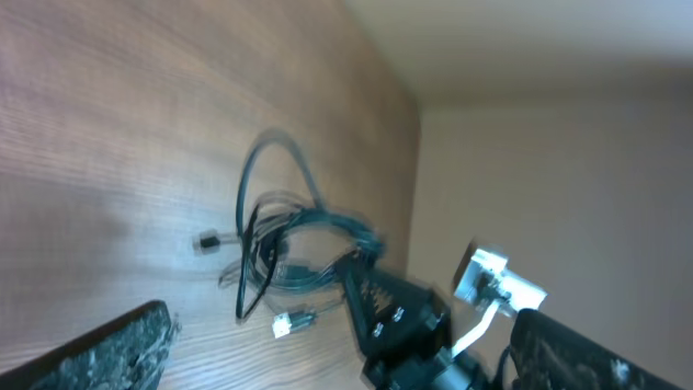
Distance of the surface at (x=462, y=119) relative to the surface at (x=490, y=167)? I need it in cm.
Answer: 16.4 cm
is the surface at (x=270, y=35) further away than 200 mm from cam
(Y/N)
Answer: Y
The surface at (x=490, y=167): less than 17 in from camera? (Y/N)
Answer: N
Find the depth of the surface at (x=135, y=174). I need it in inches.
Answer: 12.6 in
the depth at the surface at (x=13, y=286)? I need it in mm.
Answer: 247 mm
